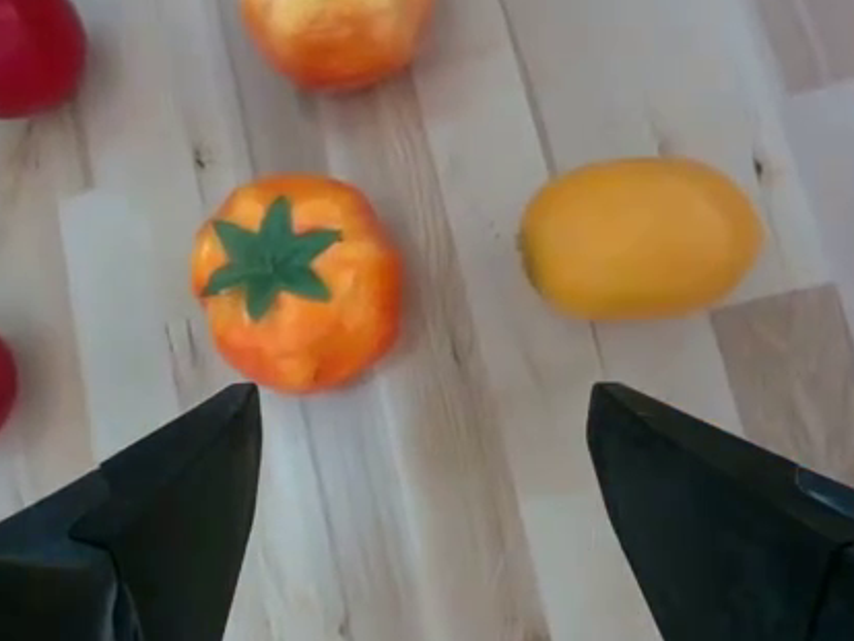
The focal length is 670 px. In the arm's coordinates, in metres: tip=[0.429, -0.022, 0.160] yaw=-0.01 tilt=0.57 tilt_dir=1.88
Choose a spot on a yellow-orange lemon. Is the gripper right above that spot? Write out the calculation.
Yellow-orange lemon: pixel (640, 240)
Going straight down, the gripper lands at: (469, 425)
Gap right in the picture ≈ 0.058 m
Gap up in the picture ≈ 0.058 m
Picture right, in the arm's axes = (cos(yaw), sin(yaw)) = (cos(-0.01), sin(-0.01)) = (1.000, -0.010)
Picture up, in the arm's axes = (-sin(yaw), cos(yaw)) = (0.010, 1.000)
Move = gap right × picture right + gap up × picture up = 0.058 × (1.000, -0.010) + 0.058 × (0.010, 1.000) = (0.059, 0.057) m
Goal = tip + move = (0.429, -0.022) + (0.059, 0.057) = (0.488, 0.035) m
Length of the move = √(0.059² + 0.057²) = 0.082 m
Lined up (within 0.02 m)? 0.082 ≥ 0.02, so no
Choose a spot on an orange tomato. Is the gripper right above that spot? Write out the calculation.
Orange tomato: pixel (298, 281)
Going straight down, the gripper lands at: (469, 425)
Gap right in the picture ≈ -0.052 m
Gap up in the picture ≈ 0.046 m
Picture right, in the arm's axes = (cos(yaw), sin(yaw)) = (cos(-0.01), sin(-0.01)) = (1.000, -0.010)
Picture up, in the arm's axes = (-sin(yaw), cos(yaw)) = (0.010, 1.000)
Move = gap right × picture right + gap up × picture up = -0.052 × (1.000, -0.010) + 0.046 × (0.010, 1.000) = (-0.052, 0.047) m
Goal = tip + move = (0.429, -0.022) + (-0.052, 0.047) = (0.377, 0.025) m
Length of the move = √((-0.052)² + 0.047²) = 0.070 m
Lined up (within 0.02 m)? 0.070 ≥ 0.02, so no
